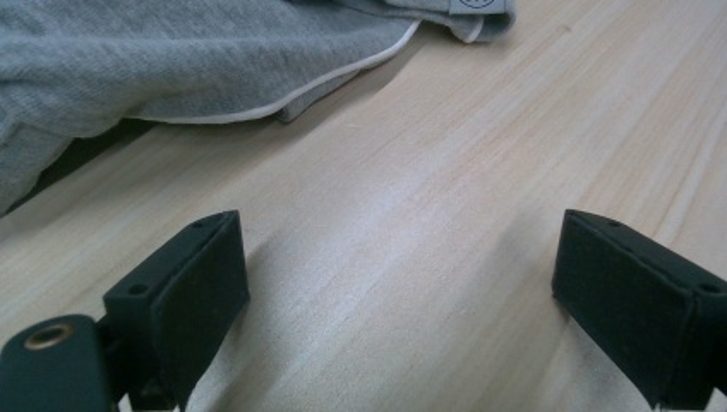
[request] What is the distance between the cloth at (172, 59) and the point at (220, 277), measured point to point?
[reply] Just about 6.0cm.
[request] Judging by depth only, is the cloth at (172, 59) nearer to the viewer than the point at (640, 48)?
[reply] Yes
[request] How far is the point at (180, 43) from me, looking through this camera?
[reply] The camera is 10.0cm from the point at (180, 43).
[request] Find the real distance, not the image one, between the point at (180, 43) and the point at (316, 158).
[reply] Best guess: 5.0cm.
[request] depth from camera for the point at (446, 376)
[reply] Maybe 9.2cm.
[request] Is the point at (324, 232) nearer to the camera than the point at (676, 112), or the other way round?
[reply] the point at (324, 232)
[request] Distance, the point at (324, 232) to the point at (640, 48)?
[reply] Close to 14.7cm.
